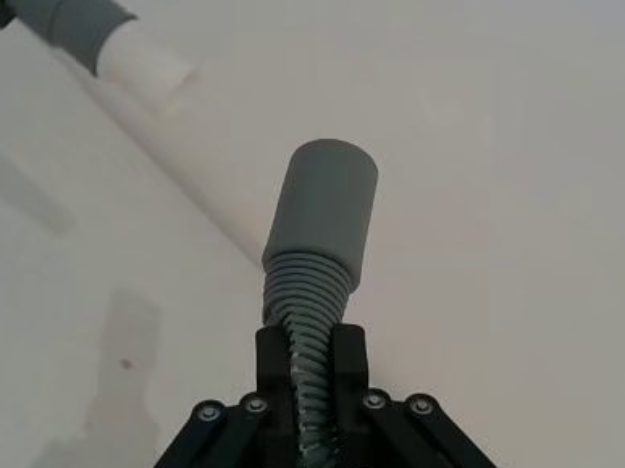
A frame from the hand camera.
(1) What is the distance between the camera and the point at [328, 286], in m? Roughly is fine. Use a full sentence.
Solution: From the viewpoint of this photo, the point at [328, 286] is 0.16 metres away.
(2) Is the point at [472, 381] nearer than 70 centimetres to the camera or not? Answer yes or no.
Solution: yes
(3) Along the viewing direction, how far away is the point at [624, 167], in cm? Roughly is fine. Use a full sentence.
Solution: From the lens, the point at [624, 167] is about 36 centimetres away.
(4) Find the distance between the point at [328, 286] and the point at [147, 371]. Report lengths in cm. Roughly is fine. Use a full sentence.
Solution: The distance of the point at [328, 286] from the point at [147, 371] is about 17 centimetres.
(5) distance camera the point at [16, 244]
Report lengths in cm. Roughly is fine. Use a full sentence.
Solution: Along the camera's viewing axis, the point at [16, 244] is 31 centimetres out.
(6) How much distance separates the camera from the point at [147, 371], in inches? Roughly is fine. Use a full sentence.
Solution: Measured from the camera, the point at [147, 371] is 12 inches away.
